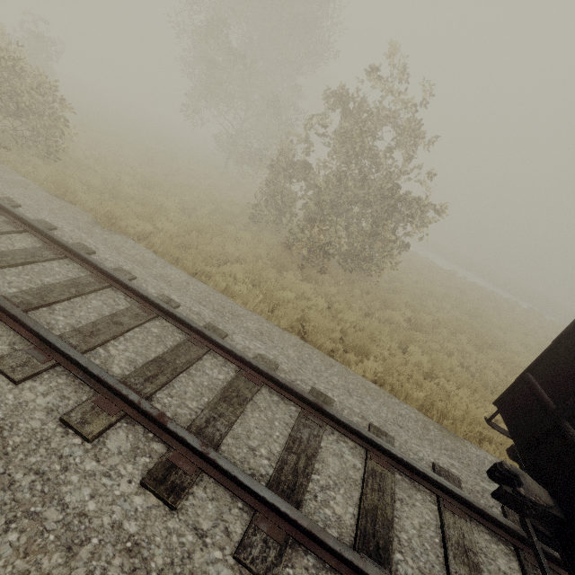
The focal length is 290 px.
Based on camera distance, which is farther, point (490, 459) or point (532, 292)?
point (532, 292)

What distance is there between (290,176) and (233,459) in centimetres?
1095

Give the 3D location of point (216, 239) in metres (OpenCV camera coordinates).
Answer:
(-2.47, -1.67, 9.96)

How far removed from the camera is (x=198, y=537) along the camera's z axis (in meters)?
2.48

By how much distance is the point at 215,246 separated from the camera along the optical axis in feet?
29.2

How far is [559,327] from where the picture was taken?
21.9m

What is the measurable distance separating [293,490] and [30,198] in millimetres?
8338

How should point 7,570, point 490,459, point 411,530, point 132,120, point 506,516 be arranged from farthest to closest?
point 132,120
point 490,459
point 506,516
point 411,530
point 7,570

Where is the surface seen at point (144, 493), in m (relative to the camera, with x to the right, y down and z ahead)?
(-1.29, 1.86, 2.60)

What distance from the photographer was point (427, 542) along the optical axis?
325 centimetres

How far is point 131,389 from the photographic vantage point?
3.36 metres

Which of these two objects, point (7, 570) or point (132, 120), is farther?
point (132, 120)

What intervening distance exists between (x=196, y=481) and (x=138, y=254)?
5.16 metres

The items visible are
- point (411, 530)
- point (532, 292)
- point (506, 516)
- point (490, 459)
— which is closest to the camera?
point (411, 530)

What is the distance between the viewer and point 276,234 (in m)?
13.2

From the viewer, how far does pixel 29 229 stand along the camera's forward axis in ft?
17.3

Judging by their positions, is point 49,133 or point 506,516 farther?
point 49,133

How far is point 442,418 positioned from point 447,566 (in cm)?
307

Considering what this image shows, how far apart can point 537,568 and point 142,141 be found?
24.9 metres

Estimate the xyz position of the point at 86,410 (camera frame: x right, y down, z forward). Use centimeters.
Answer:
(-207, 127, 297)

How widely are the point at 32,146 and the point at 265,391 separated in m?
12.4

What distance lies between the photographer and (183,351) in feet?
13.8
